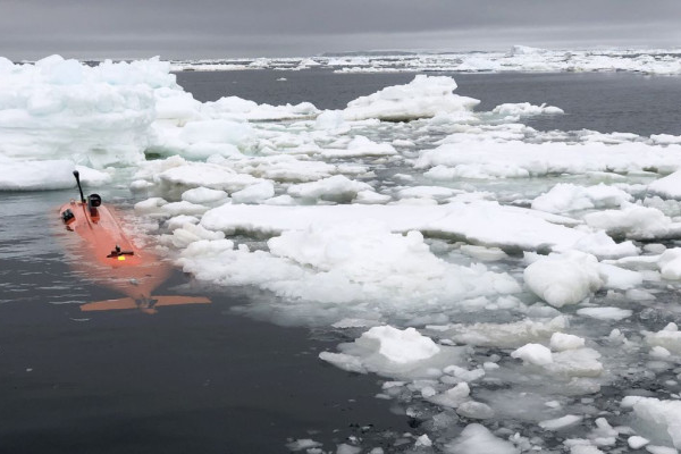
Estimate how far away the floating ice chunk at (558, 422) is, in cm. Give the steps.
Edges: (541, 428), (583, 417)
Physical size ≈ 31.0 cm
Apparent size = √((583 − 541)² + (428 − 417)²) = 43 px
Focal length ≈ 770 px
Distance from the camera = focal length × physical size / apparent size = 770 × 31.0 / 43 = 555.1 cm
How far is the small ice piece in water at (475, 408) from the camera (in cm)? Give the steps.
Edges: (456, 407), (494, 414)
Physical size ≈ 28.9 cm
Apparent size = √((494 − 456)² + (414 − 407)²) = 39 px
Distance from the camera = focal length × physical size / apparent size = 770 × 28.9 / 39 = 570.6 cm
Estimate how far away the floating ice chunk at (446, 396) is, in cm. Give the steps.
Edges: (431, 402), (468, 383)
Physical size ≈ 32.7 cm
Apparent size = √((468 − 431)² + (402 − 383)²) = 42 px
Distance from the camera = focal length × physical size / apparent size = 770 × 32.7 / 42 = 599.5 cm
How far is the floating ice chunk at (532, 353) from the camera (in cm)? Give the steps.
Edges: (511, 352), (553, 361)
Physical size ≈ 36.8 cm
Apparent size = √((553 − 511)² + (361 − 352)²) = 43 px
Distance from the camera = focal length × physical size / apparent size = 770 × 36.8 / 43 = 659.0 cm
